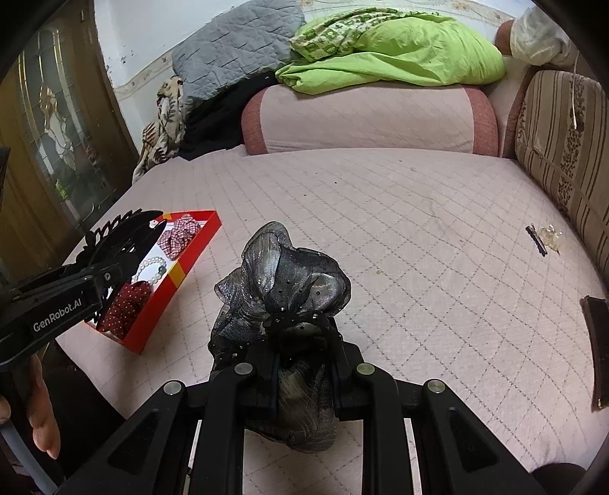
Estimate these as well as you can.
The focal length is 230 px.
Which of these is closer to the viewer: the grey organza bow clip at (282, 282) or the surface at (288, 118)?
the grey organza bow clip at (282, 282)
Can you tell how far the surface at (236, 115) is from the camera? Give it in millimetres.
654 mm
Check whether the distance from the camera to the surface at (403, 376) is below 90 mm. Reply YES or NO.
NO
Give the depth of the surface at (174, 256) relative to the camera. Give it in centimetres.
32.6 cm
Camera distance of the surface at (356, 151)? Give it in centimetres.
51.8 cm
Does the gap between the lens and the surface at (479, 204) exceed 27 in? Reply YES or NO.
NO
